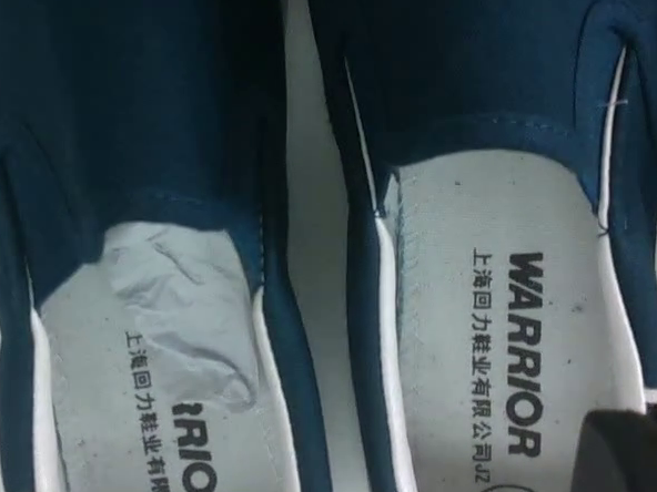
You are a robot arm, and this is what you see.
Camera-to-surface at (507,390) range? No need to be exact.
249 millimetres or so.
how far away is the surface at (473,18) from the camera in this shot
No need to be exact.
About 198 millimetres.
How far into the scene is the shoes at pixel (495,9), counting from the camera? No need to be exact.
The shoes at pixel (495,9) sit about 198 millimetres away.
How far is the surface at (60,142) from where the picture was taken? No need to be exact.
That's 204 millimetres.
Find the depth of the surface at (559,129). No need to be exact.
Looks like 197 millimetres.
